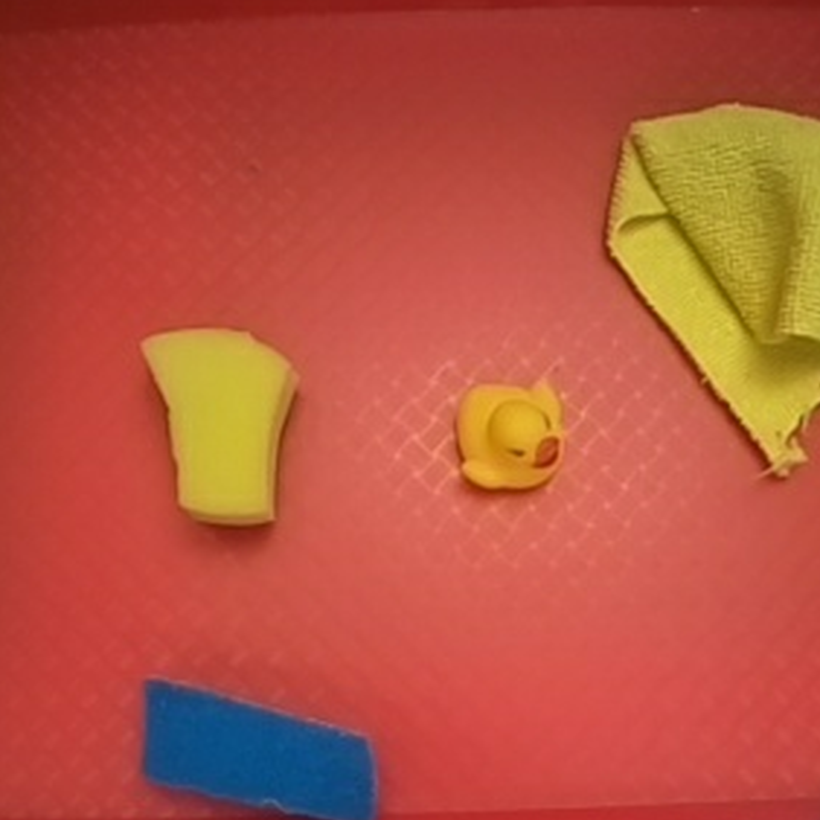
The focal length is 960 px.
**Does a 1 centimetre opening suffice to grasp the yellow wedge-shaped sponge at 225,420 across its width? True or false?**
False

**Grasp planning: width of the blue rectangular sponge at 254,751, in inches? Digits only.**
1.0

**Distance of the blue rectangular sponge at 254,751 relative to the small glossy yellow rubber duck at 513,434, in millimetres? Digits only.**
115

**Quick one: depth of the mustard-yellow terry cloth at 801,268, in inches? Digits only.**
10.7

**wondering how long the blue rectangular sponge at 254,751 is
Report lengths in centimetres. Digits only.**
6.7

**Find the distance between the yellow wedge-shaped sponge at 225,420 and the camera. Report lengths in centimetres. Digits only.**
27.2

